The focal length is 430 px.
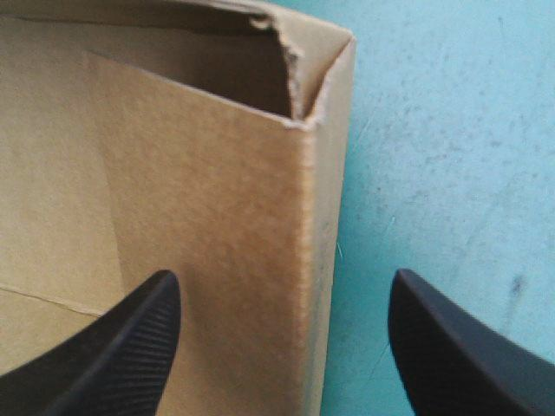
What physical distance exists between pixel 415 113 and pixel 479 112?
3.4cm

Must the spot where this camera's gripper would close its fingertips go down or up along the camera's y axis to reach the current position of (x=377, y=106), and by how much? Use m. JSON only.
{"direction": "up", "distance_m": 0.081}

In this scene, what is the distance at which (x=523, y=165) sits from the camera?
23.7 cm

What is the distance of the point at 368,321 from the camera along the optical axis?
9.75 inches

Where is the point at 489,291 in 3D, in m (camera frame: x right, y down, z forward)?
(0.116, 0.057, 0.236)

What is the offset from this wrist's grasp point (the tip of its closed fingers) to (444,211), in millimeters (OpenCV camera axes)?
(94, -18, 122)

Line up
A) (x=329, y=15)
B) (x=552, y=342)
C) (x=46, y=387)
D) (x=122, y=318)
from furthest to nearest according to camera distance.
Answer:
1. (x=329, y=15)
2. (x=552, y=342)
3. (x=122, y=318)
4. (x=46, y=387)

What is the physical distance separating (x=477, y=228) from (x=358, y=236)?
2.55 inches

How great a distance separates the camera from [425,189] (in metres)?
0.25

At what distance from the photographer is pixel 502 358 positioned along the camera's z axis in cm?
7.6

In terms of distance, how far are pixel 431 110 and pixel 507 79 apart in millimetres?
43

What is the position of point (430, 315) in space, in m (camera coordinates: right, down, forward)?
(0.033, 0.028, 0.093)

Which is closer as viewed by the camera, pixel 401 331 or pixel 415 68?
pixel 401 331

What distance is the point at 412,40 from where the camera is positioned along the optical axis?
255 millimetres

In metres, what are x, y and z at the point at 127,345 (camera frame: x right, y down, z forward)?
(-0.030, 0.031, 0.086)

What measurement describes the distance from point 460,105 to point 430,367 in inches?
7.47

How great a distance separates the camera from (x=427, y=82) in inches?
9.91

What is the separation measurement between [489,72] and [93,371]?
0.815 feet

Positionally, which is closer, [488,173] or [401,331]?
[401,331]

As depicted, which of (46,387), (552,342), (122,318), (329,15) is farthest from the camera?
(329,15)

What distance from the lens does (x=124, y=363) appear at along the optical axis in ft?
0.28

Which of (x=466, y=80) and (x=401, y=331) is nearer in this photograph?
(x=401, y=331)

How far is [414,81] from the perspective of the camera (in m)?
0.25

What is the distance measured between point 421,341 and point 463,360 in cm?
2.1

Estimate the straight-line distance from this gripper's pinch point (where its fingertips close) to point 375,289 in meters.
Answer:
0.14

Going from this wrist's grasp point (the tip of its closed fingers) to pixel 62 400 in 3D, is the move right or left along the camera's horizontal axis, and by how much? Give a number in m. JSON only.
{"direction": "left", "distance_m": 0.032}

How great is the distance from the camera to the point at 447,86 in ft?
0.82
